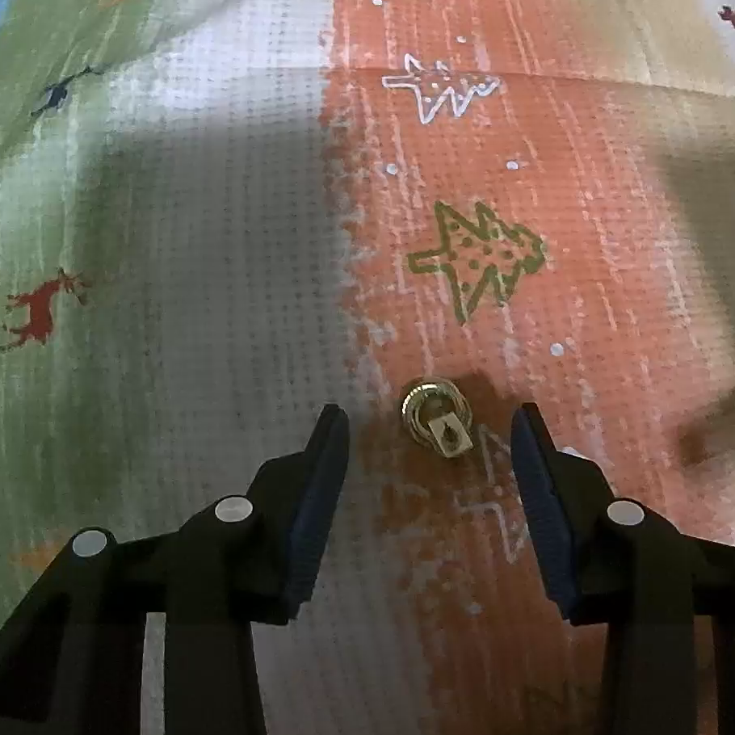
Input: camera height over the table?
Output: around 0.134 m
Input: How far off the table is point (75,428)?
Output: around 0.000 m
